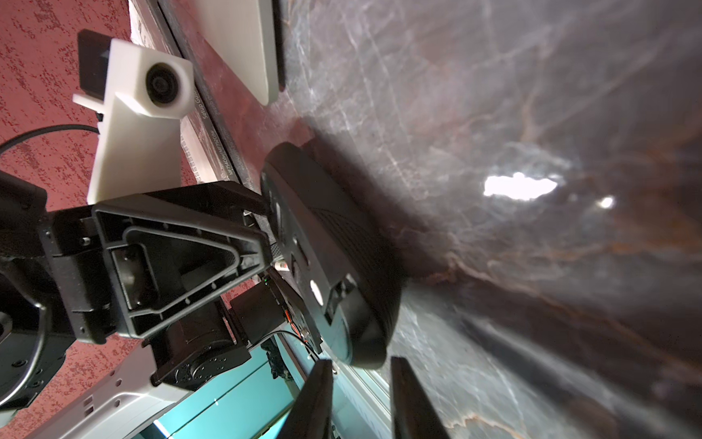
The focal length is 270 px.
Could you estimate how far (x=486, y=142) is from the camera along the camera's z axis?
0.060m

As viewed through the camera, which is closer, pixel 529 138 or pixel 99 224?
pixel 529 138

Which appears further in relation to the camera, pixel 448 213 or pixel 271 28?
pixel 271 28

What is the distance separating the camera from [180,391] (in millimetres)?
293

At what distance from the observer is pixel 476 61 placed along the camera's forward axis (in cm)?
5.5

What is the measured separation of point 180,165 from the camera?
189 mm

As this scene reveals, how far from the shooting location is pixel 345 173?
0.116 metres

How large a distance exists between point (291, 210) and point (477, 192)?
0.219ft

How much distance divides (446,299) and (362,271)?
0.107ft

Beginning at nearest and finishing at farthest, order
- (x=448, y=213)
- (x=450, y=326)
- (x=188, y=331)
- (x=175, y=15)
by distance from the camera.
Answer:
(x=448, y=213), (x=450, y=326), (x=175, y=15), (x=188, y=331)

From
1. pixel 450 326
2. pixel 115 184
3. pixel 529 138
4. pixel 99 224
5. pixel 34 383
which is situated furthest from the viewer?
pixel 34 383

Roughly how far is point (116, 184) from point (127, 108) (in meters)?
0.040

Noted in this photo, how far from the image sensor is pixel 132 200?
13.6 centimetres

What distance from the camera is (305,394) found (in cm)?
7.6

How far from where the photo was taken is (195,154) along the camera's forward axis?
40.7cm

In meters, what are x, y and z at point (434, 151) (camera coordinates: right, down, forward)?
(0.023, -0.017, 0.073)

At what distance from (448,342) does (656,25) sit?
0.100 m

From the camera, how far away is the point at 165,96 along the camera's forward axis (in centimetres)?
15.5

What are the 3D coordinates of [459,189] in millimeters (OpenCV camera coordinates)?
(29, -7, 72)

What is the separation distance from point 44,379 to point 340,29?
0.307m

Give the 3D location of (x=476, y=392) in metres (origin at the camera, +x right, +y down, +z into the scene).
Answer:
(0.049, 0.063, 0.106)

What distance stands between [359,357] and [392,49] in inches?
3.49

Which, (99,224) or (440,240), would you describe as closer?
(440,240)
